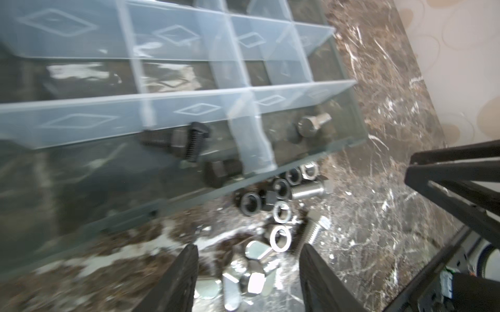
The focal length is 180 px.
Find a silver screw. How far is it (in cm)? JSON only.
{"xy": [310, 124], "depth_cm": 20.8}
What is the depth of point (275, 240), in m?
0.180
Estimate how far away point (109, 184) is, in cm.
13.3
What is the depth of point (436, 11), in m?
0.460
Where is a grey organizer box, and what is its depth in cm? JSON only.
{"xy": [45, 121], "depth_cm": 9.3}
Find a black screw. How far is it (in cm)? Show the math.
Pixel: (198, 131)
Edges: (196, 161), (199, 122)
Span in pixels = √((199 − 196)² + (161 − 122)²) = 39 px
Physical span ≈ 3.2 cm
Depth = focal length × physical span / span in pixels = 180 × 3.2 / 39 = 14.8 cm
